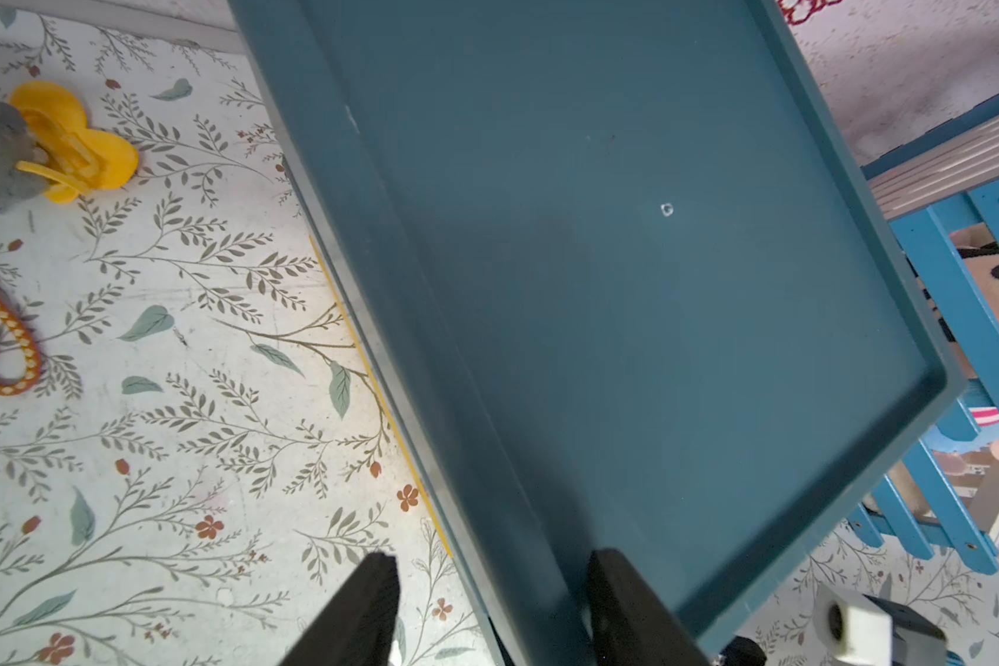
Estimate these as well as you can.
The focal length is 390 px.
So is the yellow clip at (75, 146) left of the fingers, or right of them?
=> left
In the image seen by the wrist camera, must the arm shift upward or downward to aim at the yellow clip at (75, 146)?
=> up
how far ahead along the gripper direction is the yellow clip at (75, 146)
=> 23 centimetres
